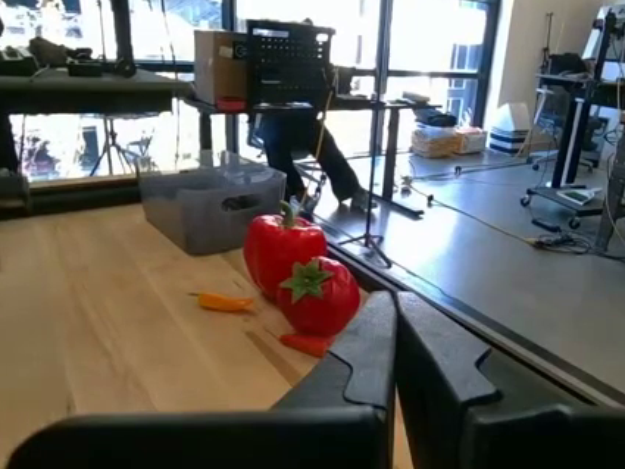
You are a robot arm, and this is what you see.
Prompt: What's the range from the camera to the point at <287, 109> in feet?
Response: 8.2 ft.

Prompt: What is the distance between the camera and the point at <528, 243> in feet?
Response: The depth is 9.6 ft.

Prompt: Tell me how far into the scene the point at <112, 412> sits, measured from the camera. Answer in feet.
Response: About 1.1 ft from the camera.

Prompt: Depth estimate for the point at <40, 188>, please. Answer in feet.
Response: Its depth is about 2.4 ft.

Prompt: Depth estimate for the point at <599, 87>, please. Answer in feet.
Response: Estimated at 9.8 ft.

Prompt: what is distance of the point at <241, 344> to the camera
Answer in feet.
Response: Depth: 1.3 ft.

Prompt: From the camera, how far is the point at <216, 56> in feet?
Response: Its depth is about 7.7 ft.

